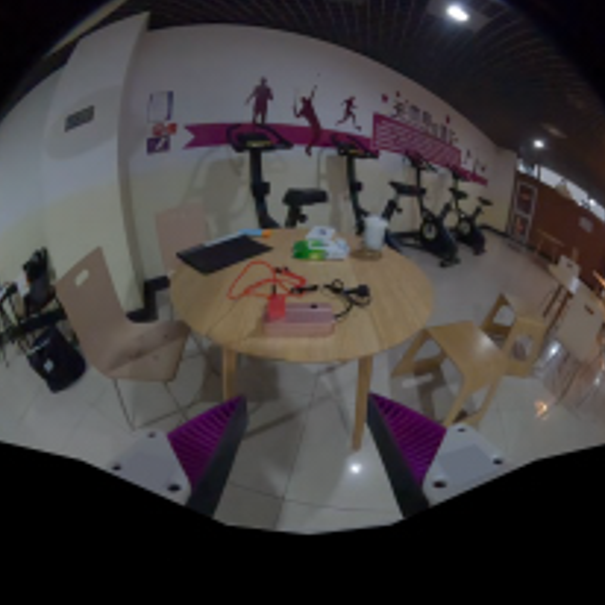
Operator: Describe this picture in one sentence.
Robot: Two purple-lined gripper fingers point towards a round wooden table holding a black mat, a red cord, a pink box and other small items, with chairs around it and exercise bikes along the wall behind.
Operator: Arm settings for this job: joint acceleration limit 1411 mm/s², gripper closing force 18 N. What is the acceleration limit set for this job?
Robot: 1411 mm/s²
Operator: For this image, determine the depth of the surface at (x=486, y=124). Use a full sentence.
Robot: Measured from the camera, the surface at (x=486, y=124) is 3.23 metres away.
Operator: I want to know how far the round wooden worktop at pixel (x=392, y=312) is from the surface at (x=113, y=268). Use a full sentence.
Robot: The 3D distance between the round wooden worktop at pixel (x=392, y=312) and the surface at (x=113, y=268) comes to 1.83 metres.
Operator: Next, the distance between the surface at (x=486, y=124) and the surface at (x=130, y=204). Use a full sentence.
Robot: Taking depth into account, the surface at (x=486, y=124) and the surface at (x=130, y=204) are 6.23 metres apart.
Operator: Distance from camera: which is greater, the surface at (x=130, y=204) or the surface at (x=368, y=95)? Use a full sentence.
Robot: Comparing how far the surface at (x=130, y=204) and the surface at (x=368, y=95) are from the camera, the farther is the surface at (x=368, y=95).
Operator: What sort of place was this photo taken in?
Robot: It is an indoor room with a tiled floor, seating and exercise bikes.
